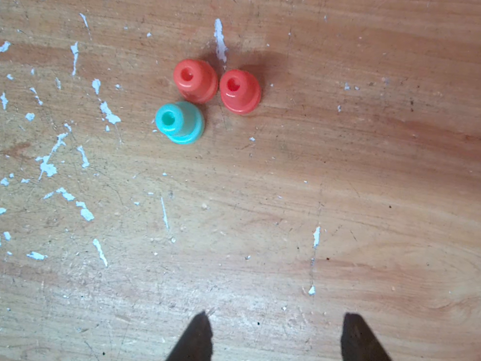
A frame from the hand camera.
1. How far forward until the jaws are level with the teal stamp located at (179, 122), in millimetres?
114
2. side-to-side offset of the teal stamp located at (179, 122) from fingertips
(Unit: millimetres)
left by 59
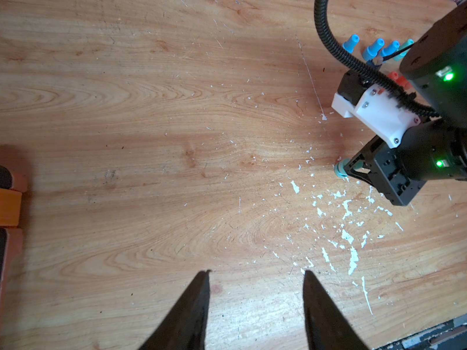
3. How far forward until the jaws are level with the wood among white flecks located at (346, 236), in millimetres?
171
4. side-to-side offset of the wood among white flecks located at (346, 236) from fingertips
(Unit: millimetres)
right by 148
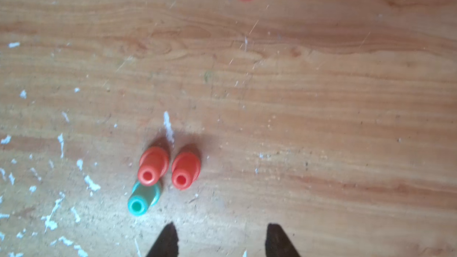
5. How far forward until the jaws are level with the teal stamp located at (143, 199), in millimetres?
84
6. side-to-side offset of the teal stamp located at (143, 199) from fingertips
(Unit: millimetres)
left by 67
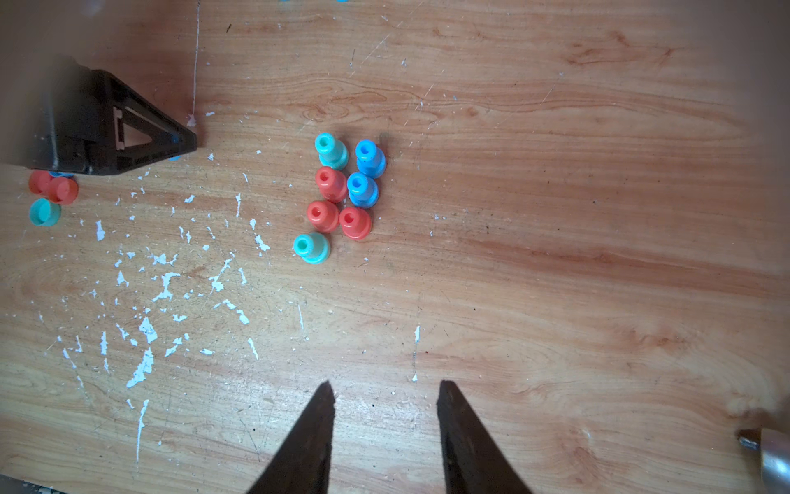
7. How far forward until the jaws are level with the coloured stamps located at (339, 194), in millimetres?
171
8. side-to-side offset of the coloured stamps located at (339, 194) from fingertips
(Unit: millimetres)
left by 44
